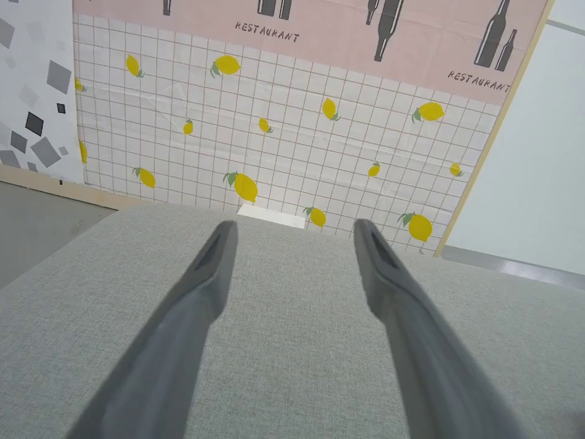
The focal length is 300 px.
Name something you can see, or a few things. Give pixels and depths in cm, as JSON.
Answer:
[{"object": "lemon-print grid backdrop", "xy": [290, 141], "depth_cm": 88.2}]

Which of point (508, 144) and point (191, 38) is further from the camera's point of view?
point (508, 144)

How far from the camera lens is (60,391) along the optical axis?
19.7 cm

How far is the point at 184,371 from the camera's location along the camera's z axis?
67 millimetres

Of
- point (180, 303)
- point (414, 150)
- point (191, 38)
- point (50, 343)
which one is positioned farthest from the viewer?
point (414, 150)

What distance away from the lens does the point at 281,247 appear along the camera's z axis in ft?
1.325

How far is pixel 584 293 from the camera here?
0.476 metres

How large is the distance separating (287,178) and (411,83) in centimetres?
43.4

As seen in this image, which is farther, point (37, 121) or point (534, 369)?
point (37, 121)

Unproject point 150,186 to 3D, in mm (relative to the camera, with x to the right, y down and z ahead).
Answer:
(-483, -112, 986)

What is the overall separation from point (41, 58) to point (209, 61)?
20.50 inches

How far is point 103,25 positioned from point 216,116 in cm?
38.8

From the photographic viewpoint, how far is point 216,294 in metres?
0.082

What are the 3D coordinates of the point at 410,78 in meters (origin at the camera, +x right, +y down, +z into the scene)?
(0.316, -0.379, 0.789)

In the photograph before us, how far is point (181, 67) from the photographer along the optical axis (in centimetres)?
80.8

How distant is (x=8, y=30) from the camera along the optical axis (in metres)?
0.782

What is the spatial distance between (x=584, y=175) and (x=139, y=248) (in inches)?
55.28

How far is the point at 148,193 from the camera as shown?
0.997 m
